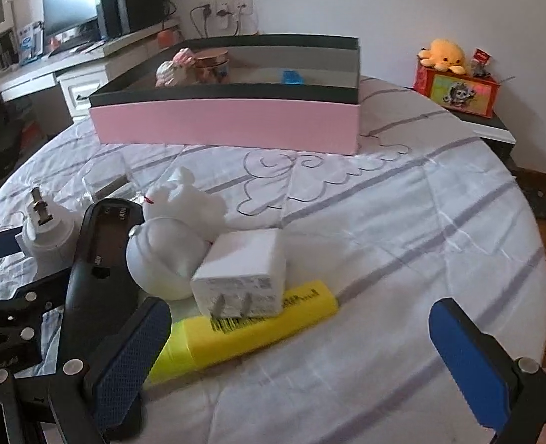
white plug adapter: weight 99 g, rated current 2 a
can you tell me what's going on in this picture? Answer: a gripper is reaching over a table with a white patterned cloth, where a white plug adapter, a yellow marker and a few other things are piled near a pink and black open box.
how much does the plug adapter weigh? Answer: 99 g
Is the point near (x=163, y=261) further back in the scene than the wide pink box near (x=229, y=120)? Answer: Nope
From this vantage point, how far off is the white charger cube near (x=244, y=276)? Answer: About 5.1in from the camera.
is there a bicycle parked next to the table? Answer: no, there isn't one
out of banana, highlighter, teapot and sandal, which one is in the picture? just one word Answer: highlighter
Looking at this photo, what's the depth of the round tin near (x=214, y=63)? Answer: 13.0in or so.
